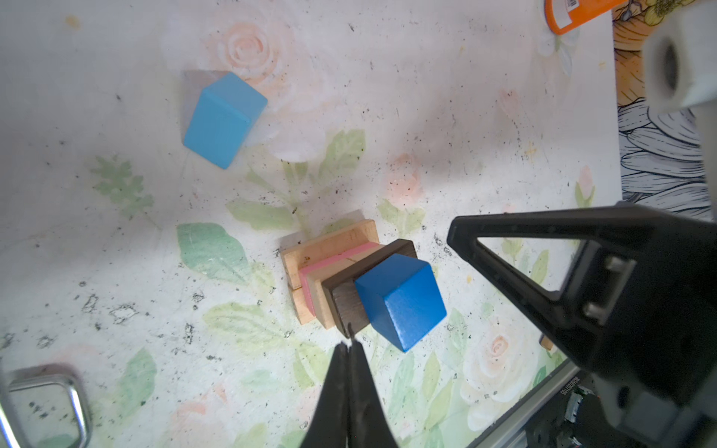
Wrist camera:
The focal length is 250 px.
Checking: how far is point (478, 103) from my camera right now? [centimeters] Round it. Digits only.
27
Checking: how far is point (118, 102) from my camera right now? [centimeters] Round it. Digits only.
14
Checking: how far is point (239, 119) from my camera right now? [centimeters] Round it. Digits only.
15
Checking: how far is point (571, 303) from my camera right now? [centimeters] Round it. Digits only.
11
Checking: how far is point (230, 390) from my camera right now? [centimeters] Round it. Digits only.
17
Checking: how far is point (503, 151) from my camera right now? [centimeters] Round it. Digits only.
29
